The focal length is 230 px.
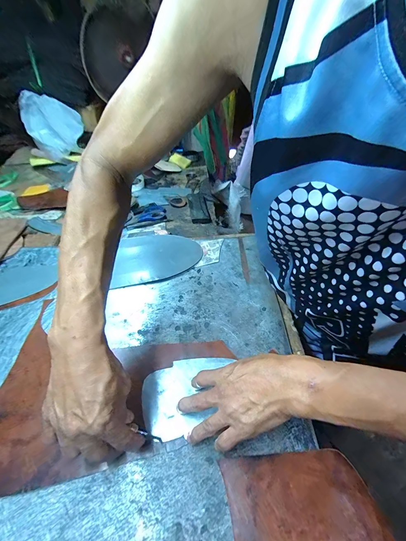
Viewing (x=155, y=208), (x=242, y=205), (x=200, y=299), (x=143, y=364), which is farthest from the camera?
(x=242, y=205)

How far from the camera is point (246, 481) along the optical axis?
0.885ft

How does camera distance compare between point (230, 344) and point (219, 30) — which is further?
point (230, 344)

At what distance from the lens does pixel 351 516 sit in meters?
0.25

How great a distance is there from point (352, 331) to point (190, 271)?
1.002 ft

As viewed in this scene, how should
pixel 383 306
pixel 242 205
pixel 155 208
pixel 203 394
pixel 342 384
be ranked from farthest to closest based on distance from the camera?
pixel 242 205 → pixel 155 208 → pixel 203 394 → pixel 383 306 → pixel 342 384

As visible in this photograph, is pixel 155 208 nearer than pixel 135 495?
No

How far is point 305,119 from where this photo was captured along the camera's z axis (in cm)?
17.2

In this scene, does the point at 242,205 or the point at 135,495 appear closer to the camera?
the point at 135,495

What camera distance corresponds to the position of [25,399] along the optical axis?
0.34 m

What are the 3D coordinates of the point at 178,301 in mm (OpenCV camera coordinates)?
(-47, 60, 449)

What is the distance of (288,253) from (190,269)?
23.4 cm

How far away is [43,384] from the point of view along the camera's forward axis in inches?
13.75

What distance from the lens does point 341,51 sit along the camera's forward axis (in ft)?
0.47

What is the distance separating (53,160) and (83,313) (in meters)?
0.99

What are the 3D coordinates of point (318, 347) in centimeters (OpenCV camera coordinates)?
(22.6, 15.1, 45.3)

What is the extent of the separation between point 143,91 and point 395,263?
290 mm

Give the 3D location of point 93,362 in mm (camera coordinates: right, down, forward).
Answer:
(-113, 95, 239)

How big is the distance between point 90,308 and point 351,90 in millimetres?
288

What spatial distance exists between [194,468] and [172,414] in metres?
0.07

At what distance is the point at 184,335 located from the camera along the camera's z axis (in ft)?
1.31

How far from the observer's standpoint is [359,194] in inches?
6.82

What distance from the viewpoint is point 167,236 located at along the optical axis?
0.59 m
